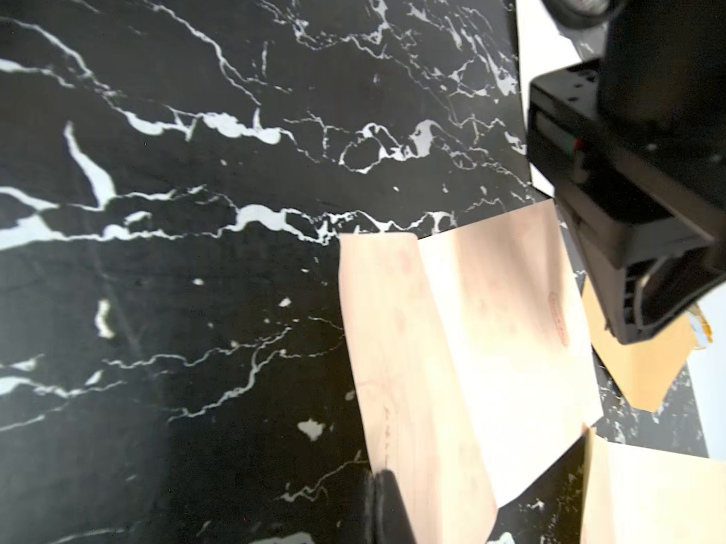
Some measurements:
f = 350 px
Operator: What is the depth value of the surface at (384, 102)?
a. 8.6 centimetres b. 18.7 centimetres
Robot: b
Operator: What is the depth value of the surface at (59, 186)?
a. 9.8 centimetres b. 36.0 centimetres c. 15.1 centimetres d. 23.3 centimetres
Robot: a
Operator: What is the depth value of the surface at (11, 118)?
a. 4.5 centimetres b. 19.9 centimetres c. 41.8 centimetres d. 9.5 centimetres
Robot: d
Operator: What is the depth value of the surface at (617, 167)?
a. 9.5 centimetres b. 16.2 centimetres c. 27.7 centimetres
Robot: a
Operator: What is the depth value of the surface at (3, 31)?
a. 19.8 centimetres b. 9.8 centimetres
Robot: b
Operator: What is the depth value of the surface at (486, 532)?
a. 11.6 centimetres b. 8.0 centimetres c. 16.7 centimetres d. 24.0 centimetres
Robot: c
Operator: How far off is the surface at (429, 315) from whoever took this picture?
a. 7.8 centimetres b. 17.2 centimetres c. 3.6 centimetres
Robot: b
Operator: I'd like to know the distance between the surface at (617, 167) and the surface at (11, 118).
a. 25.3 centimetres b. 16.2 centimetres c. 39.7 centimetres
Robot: b
